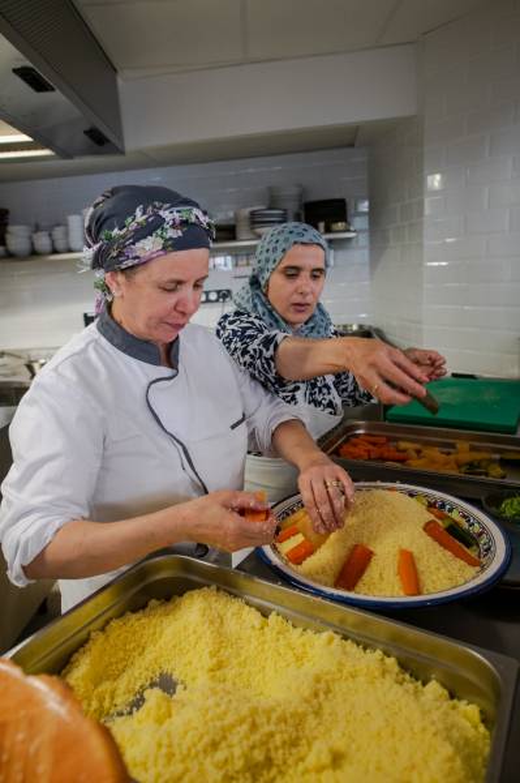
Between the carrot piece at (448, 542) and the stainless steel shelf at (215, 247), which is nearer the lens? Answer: The carrot piece, I think.
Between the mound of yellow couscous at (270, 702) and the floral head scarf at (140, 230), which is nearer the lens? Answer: The mound of yellow couscous, I think.
